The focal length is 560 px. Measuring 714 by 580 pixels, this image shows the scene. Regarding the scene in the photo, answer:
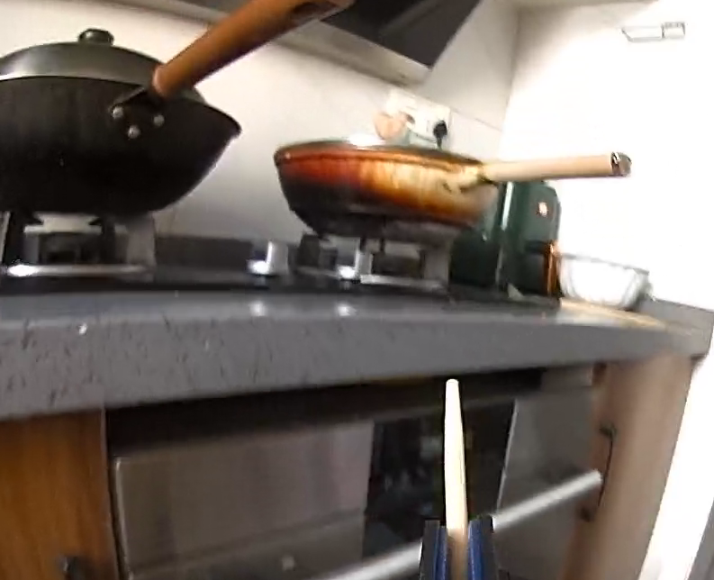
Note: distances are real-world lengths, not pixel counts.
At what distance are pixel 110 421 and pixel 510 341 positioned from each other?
0.329 meters

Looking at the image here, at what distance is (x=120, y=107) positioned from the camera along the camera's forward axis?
39.7 cm

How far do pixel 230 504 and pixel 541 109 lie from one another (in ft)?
3.972

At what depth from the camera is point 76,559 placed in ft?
0.864

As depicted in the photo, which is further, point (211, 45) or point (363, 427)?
point (363, 427)

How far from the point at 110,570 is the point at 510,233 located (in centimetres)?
98.6

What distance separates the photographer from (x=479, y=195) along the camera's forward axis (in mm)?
710

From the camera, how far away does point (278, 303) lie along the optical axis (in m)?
0.363

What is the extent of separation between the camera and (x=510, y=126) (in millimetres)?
1330

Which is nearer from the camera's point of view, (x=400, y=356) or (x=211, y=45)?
(x=211, y=45)

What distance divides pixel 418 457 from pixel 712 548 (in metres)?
1.049

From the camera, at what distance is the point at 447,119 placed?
3.976 feet

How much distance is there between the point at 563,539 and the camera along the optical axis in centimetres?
66.4

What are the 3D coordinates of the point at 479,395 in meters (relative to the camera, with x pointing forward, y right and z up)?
(0.518, 0.118, -0.101)

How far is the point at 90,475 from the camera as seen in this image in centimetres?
27.7

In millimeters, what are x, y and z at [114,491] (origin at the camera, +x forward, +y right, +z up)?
(289, -147, -108)

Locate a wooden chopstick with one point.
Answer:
(457, 475)

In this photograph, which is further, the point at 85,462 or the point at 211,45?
the point at 211,45
